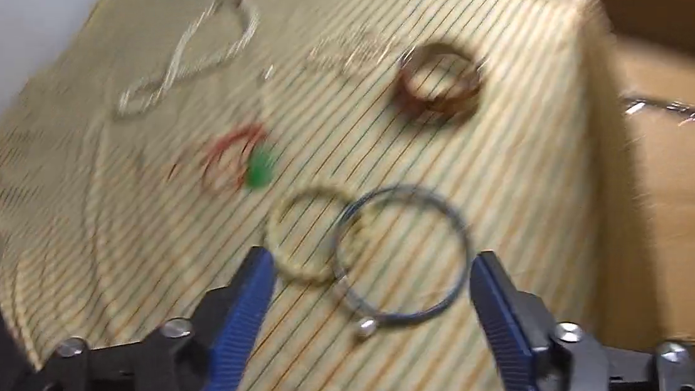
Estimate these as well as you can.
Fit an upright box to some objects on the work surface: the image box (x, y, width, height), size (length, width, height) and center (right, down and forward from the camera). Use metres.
- brown bangle: [394, 41, 90, 80]; [0.060, 0.054, 0.018]; [0.059, -0.073, 0.231] m

